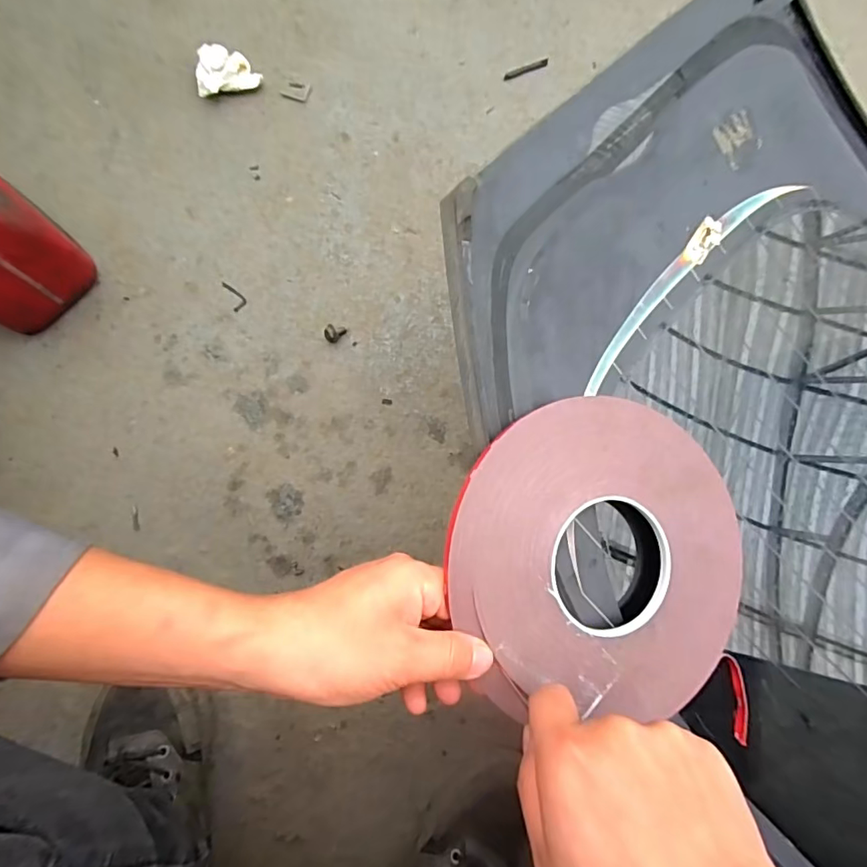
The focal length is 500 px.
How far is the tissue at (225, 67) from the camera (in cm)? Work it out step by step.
Endpoints: (195, 75), (262, 76)
Real size ≈ 7.7 cm
Size in pixels = √((262 - 195)² + (76 - 75)²) = 67 px
Depth = focal length × real size / size in pixels = 500 × 7.7 / 67 = 57.5 cm
